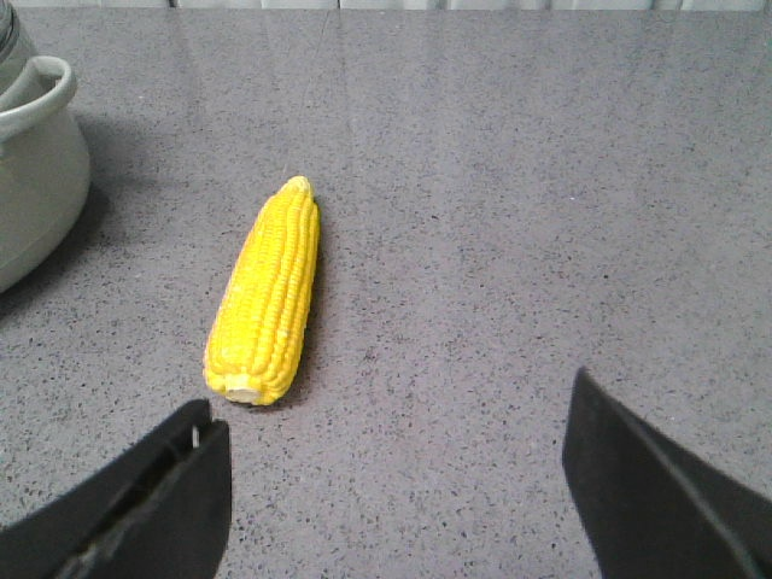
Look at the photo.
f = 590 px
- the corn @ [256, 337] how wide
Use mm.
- 49 mm.
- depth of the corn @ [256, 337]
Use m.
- 0.315 m.
